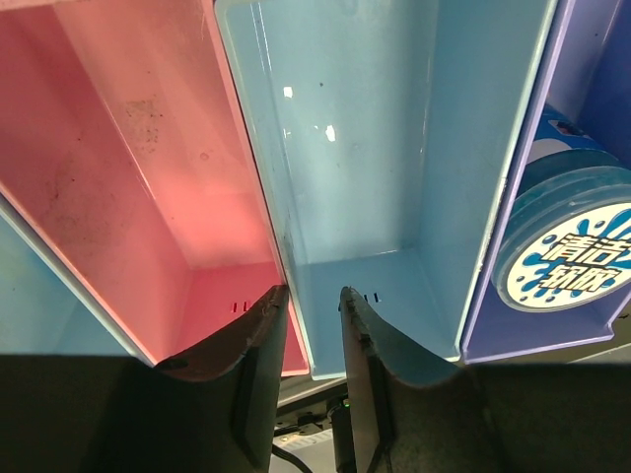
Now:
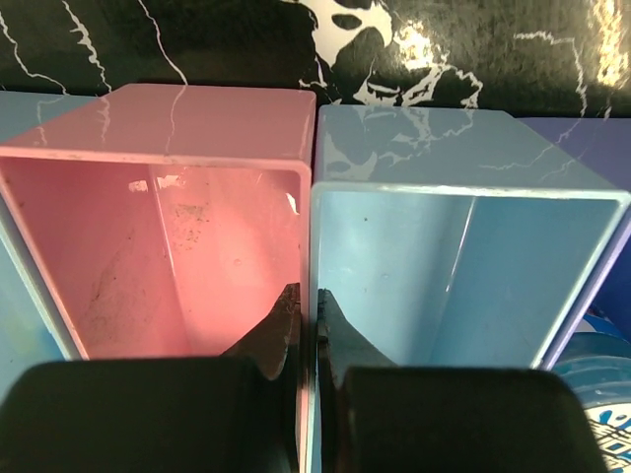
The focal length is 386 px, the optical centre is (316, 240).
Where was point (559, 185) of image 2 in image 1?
out of view
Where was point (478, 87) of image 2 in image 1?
out of view
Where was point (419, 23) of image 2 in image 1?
out of view
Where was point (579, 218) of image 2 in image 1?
out of view
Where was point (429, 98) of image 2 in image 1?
out of view
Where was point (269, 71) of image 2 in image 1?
out of view
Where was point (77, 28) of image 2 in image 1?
out of view
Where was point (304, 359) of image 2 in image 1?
moved
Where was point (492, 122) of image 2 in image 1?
out of view
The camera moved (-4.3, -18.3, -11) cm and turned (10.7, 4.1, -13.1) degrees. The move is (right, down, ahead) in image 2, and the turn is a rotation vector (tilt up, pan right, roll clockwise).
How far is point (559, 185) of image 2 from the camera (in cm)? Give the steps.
Same point in image 1: out of view, so can't triangulate
Depth ≈ 9.2 cm
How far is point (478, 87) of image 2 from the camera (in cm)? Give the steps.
Same point in image 1: out of view, so can't triangulate
Depth ≈ 14.3 cm
